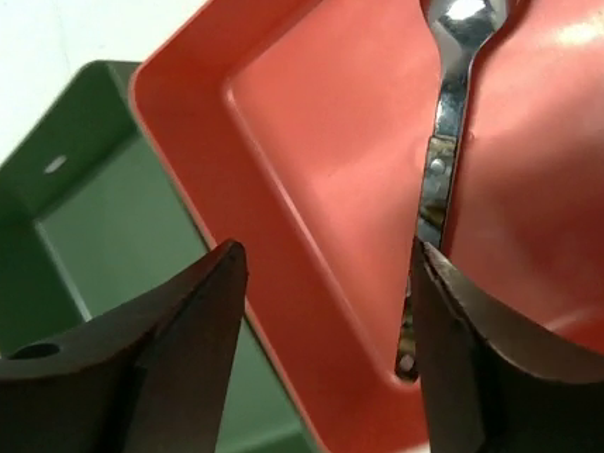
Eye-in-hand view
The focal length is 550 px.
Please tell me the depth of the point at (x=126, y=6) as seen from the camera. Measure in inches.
approximately 12.1 inches
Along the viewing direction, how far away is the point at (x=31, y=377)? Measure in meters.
approximately 0.060 meters
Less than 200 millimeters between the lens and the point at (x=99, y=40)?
nope
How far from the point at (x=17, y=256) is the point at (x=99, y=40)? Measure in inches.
approximately 5.8 inches
